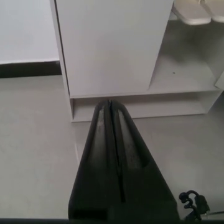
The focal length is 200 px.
Report the depth value at the slippers at (x=209, y=9). Use meters. Answer: 0.436 m
Say the depth of point (x=20, y=98). Use meters. Answer: 0.664 m
Is point (x=166, y=13) further away from the camera than point (x=214, y=92)? Answer: no
